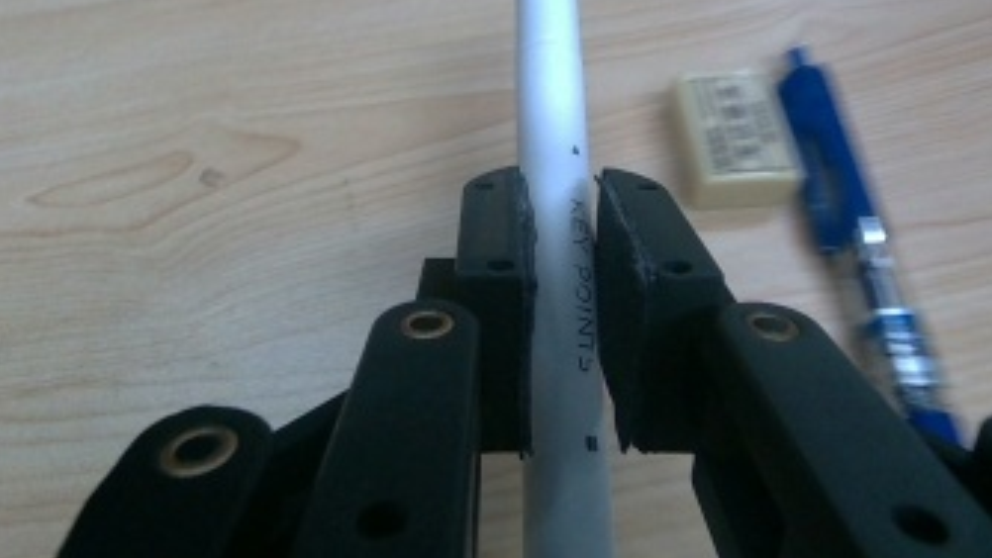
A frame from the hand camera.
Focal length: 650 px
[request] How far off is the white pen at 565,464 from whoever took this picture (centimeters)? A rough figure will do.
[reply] 9 cm
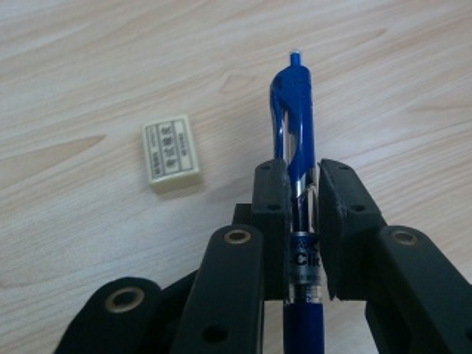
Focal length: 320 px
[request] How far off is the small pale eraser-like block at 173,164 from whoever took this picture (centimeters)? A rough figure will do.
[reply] 14 cm
